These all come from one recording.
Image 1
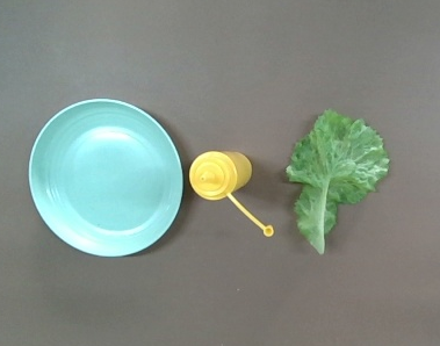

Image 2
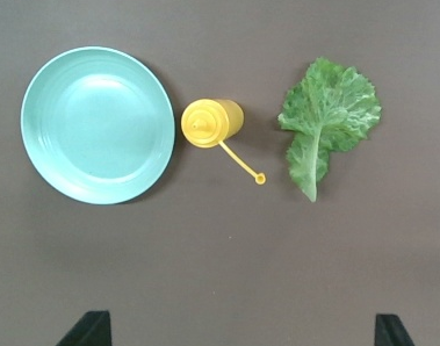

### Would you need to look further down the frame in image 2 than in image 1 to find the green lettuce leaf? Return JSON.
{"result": "no"}

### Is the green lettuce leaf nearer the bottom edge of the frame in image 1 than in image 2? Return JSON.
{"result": "yes"}

